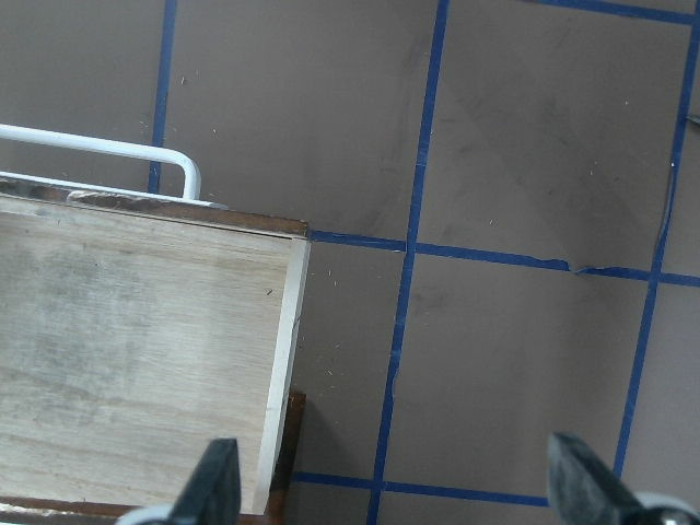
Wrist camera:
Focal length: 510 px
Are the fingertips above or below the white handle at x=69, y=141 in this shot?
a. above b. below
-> b. below
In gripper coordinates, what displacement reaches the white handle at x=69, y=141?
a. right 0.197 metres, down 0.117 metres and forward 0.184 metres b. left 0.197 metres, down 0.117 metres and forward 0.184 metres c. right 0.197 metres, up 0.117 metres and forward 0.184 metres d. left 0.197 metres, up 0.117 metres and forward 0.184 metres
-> d. left 0.197 metres, up 0.117 metres and forward 0.184 metres
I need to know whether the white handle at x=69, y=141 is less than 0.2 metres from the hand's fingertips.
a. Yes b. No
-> b. No
